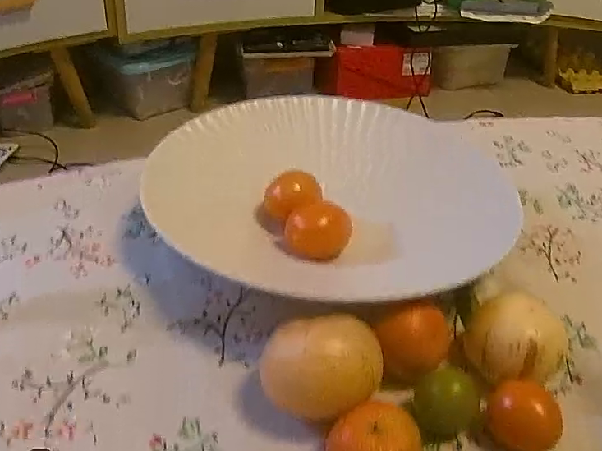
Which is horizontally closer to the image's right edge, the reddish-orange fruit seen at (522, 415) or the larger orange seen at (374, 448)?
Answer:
the reddish-orange fruit
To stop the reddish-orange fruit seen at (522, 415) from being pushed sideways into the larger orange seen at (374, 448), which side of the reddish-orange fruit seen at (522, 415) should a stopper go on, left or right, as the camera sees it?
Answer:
left
